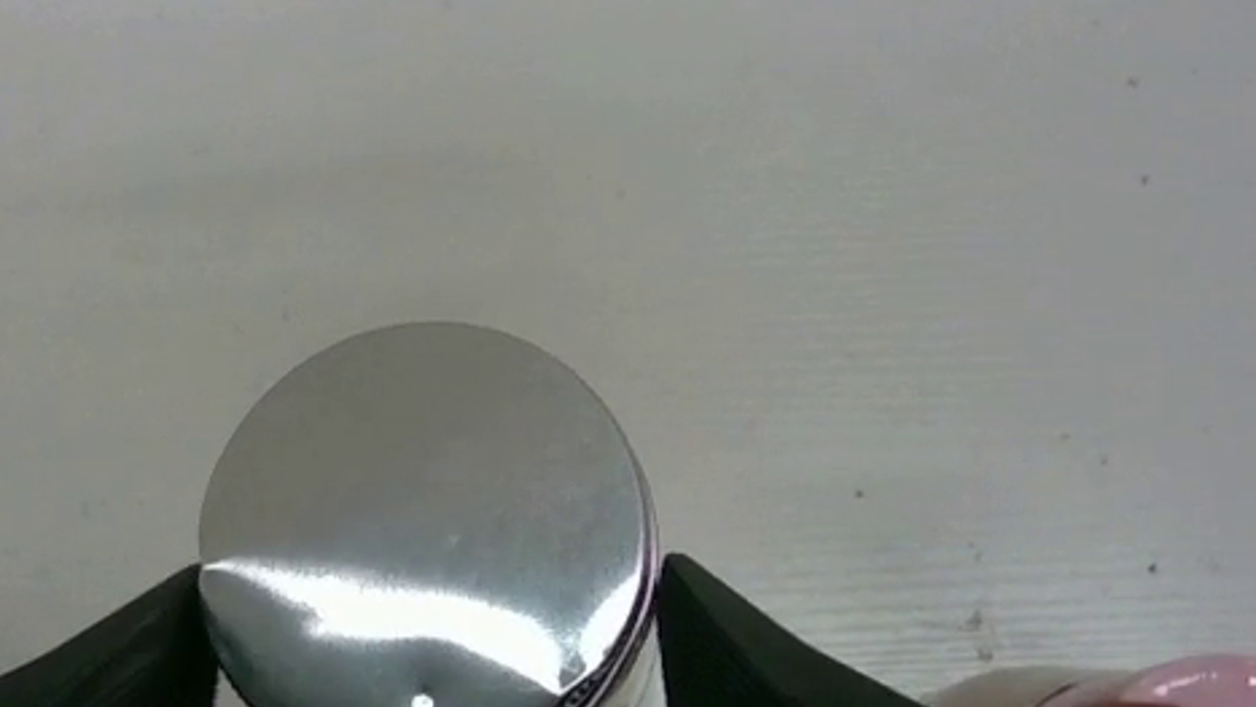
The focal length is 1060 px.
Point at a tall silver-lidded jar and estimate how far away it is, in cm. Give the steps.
Pixel: (428, 547)
Opposite edges: (199, 543), (656, 569)
Apparent size = √((656 − 199)² + (569 − 543)²) = 458 px
Physical size ≈ 5.7 cm
Distance from the camera = focal length × physical size ÷ apparent size = 1060 × 5.7 ÷ 458 = 13.2 cm
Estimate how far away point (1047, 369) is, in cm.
27.5
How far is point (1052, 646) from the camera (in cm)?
25.3
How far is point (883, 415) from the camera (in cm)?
27.7
